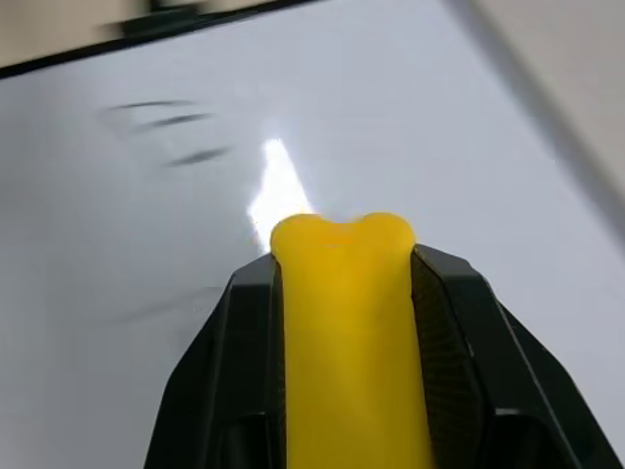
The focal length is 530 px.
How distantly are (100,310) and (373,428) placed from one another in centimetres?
6.8

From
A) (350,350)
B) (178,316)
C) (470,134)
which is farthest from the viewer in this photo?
(470,134)

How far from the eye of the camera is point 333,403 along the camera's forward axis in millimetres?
83

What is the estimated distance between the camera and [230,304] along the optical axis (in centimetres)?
7.8

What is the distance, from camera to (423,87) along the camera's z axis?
15.1 centimetres

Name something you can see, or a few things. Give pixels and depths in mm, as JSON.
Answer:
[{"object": "eraser", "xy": [347, 371], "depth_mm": 86}]

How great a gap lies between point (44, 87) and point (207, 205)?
61 millimetres

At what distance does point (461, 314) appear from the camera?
0.243 ft

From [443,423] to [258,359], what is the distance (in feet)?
0.091

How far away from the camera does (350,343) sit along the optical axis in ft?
0.291

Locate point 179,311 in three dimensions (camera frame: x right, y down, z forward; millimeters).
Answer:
(-30, 17, 117)

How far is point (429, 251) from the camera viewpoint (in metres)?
0.097

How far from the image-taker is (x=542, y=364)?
0.069m

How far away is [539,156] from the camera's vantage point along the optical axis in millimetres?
143

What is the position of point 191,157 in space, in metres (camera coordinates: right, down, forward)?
(-0.031, -0.020, 0.135)

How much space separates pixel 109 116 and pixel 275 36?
0.054 metres

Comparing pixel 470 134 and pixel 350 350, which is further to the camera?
pixel 470 134

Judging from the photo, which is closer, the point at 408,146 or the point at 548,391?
the point at 548,391
